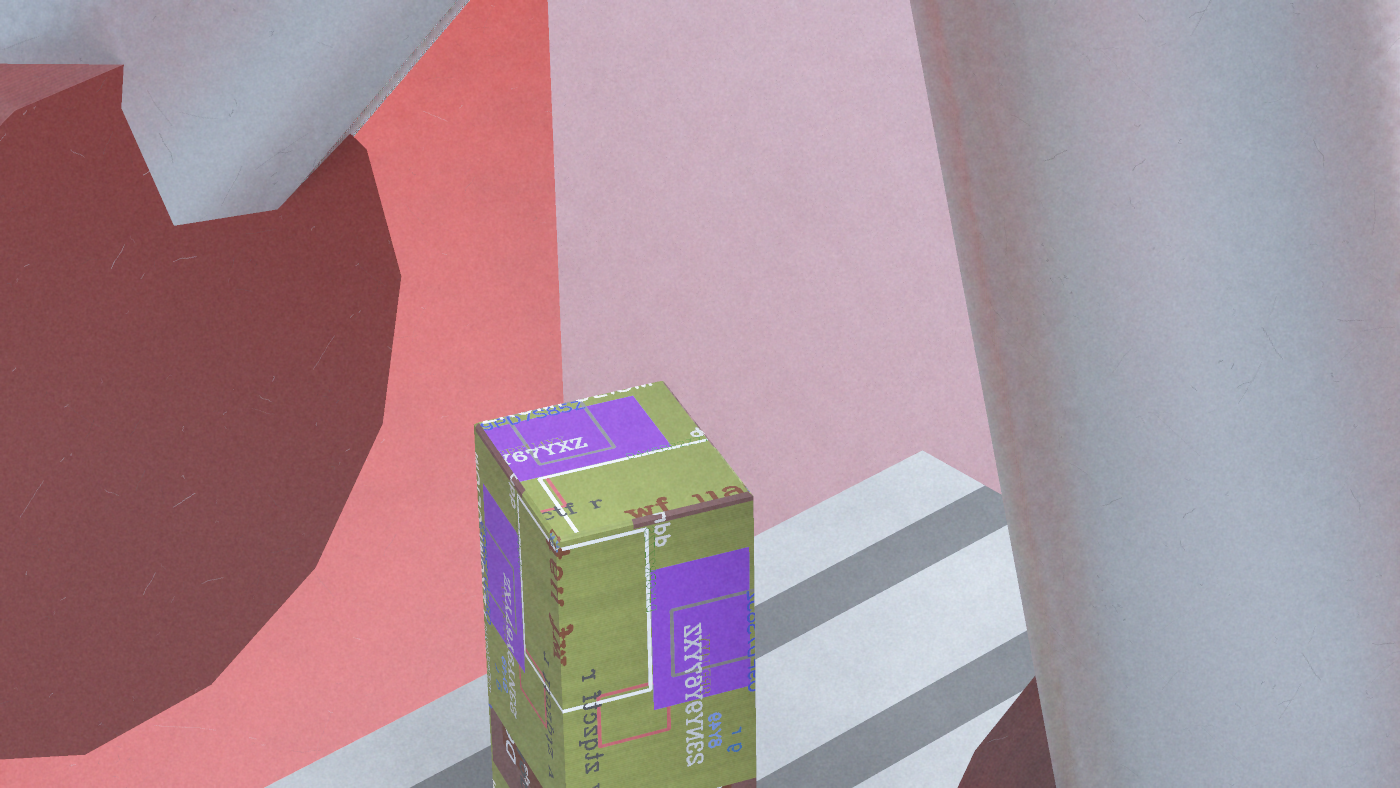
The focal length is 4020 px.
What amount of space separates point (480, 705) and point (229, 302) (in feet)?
1.700

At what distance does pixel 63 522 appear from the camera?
522 millimetres

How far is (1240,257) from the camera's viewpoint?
572 mm

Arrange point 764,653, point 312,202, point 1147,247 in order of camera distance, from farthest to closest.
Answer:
point 764,653, point 1147,247, point 312,202

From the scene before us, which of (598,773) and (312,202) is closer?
(312,202)

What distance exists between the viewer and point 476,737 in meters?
1.028

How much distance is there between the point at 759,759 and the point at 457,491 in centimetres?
162.6

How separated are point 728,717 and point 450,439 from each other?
6.212 feet

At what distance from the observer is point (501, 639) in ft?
2.683

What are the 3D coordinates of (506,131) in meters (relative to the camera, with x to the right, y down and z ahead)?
(-0.147, -0.200, 3.062)

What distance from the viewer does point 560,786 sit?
80.0cm

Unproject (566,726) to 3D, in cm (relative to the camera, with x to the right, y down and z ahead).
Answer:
(-2.6, 6.5, 78.9)

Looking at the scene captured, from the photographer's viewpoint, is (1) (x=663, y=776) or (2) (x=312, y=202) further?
(1) (x=663, y=776)

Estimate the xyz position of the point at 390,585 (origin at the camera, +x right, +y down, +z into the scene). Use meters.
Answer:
(-0.196, 0.121, 2.543)

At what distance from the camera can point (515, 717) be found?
82.1cm

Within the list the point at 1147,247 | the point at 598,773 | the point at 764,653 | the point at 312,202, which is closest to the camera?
the point at 312,202

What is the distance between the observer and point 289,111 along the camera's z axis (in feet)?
1.684

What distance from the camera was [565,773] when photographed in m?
0.794

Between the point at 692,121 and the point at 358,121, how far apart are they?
1856 millimetres

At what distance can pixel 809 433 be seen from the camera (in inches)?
94.83

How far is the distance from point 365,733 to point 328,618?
0.411ft

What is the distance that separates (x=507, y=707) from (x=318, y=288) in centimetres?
29.4
